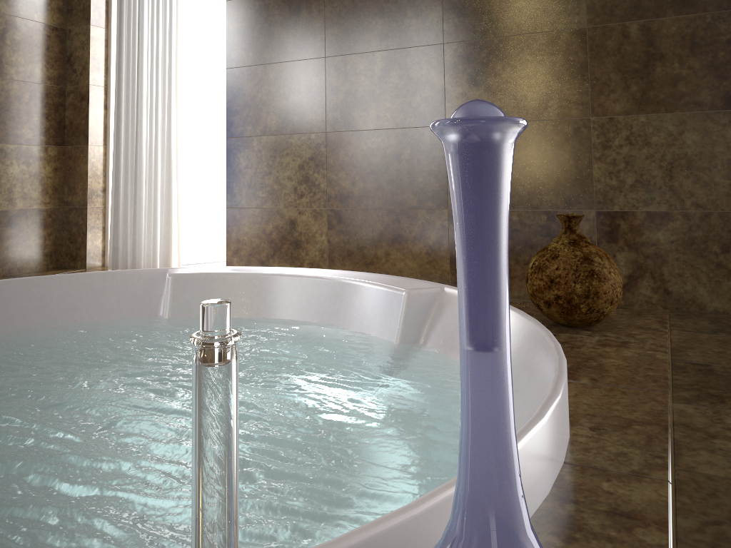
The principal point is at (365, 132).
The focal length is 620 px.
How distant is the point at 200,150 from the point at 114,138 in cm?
66

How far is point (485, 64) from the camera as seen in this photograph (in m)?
2.58

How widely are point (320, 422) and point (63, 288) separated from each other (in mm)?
1204

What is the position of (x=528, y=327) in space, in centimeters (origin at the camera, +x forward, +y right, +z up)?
(121, 32, -38)

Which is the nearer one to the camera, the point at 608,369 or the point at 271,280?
the point at 608,369

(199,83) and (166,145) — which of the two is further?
(199,83)

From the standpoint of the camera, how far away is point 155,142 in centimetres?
330

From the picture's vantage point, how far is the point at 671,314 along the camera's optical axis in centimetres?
216

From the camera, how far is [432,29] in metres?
2.70

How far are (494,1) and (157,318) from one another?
176 centimetres

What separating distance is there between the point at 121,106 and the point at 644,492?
10.7 ft

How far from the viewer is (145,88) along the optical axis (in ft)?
11.1

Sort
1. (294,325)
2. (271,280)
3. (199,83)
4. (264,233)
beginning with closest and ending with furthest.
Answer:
(294,325), (271,280), (264,233), (199,83)

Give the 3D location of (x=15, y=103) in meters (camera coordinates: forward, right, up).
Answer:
(3.41, -1.94, 0.16)

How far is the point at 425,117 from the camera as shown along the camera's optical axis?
269 cm

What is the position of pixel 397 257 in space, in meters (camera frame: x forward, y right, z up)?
(2.70, 0.14, -0.55)

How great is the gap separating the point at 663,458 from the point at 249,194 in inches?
97.2

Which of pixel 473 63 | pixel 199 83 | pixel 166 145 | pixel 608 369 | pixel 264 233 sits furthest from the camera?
pixel 199 83

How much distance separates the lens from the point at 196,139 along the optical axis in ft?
13.1

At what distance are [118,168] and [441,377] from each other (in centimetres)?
262

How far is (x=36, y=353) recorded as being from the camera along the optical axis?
1.50 meters

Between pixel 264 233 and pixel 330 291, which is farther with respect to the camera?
pixel 264 233

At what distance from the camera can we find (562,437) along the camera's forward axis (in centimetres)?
80
